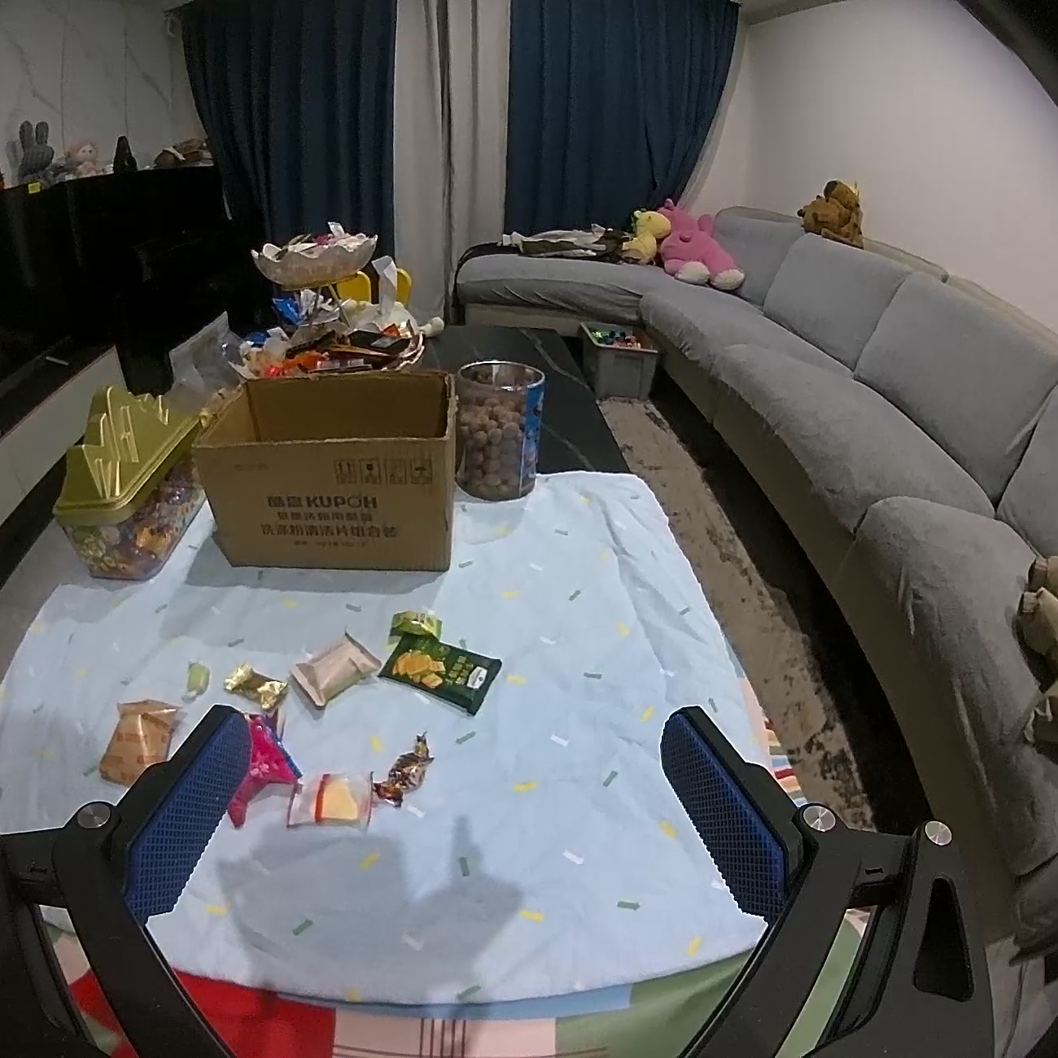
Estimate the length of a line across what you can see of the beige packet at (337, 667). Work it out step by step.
Real span ≈ 6.3 cm
Edge pixels: (300, 692), (365, 649)
Span in pixels = √((365 − 300)² + (692 − 649)²) = 78 px
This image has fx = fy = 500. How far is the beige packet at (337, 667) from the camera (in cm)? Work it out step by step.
Depth = focal length × real span ÷ span in pixels = 500 × 6.3 ÷ 78 = 40.4 cm
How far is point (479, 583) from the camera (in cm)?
48.0
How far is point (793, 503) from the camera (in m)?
0.94
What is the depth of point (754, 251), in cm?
169.3
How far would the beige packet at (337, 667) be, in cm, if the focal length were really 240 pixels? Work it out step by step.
Depth = focal length × real span ÷ span in pixels = 240 × 6.3 ÷ 78 = 19.4 cm
